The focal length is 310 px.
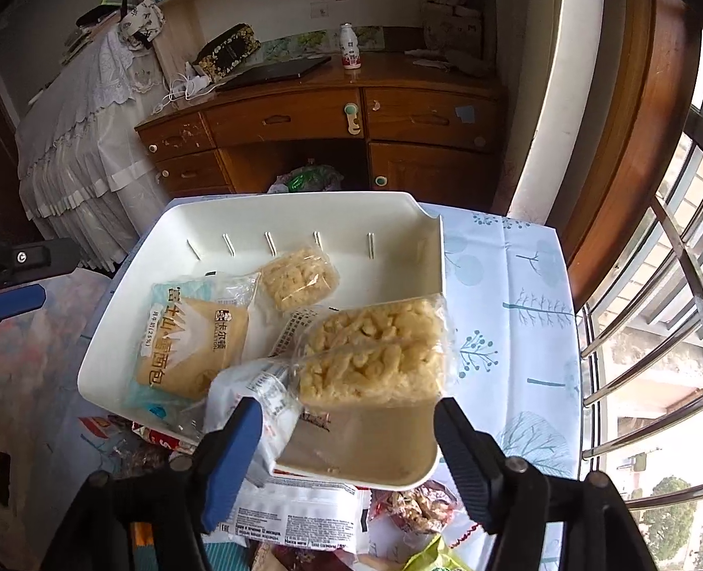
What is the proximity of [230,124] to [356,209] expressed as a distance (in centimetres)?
71.7

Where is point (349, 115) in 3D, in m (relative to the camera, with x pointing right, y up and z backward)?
(-0.003, 0.427, -0.690)

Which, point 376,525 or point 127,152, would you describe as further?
point 127,152

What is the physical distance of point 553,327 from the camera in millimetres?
267

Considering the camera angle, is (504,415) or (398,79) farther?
(398,79)

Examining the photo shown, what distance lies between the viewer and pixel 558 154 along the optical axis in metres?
0.425

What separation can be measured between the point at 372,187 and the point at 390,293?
0.625m

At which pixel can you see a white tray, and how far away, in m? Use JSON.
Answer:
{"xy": [296, 215], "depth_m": 0.312}

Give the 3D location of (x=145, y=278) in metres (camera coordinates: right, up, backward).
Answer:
(-0.225, 0.014, -0.286)

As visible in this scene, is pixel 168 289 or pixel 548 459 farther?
pixel 168 289

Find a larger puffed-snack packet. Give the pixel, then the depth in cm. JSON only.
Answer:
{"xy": [377, 357], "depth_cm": 17.4}

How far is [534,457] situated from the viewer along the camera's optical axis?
19.7 centimetres

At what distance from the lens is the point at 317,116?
712mm

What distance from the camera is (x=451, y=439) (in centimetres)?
8.7

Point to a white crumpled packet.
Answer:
(259,394)

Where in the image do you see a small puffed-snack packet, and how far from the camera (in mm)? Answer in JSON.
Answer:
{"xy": [299, 276], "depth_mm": 301}

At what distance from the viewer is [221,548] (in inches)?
6.76

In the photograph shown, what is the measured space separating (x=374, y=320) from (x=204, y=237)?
0.269 m

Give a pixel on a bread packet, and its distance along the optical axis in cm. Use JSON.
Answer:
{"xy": [190, 347], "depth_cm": 25.2}

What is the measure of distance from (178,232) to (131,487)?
33.9 cm

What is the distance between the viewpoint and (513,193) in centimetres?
50.4

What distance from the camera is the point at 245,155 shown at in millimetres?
986
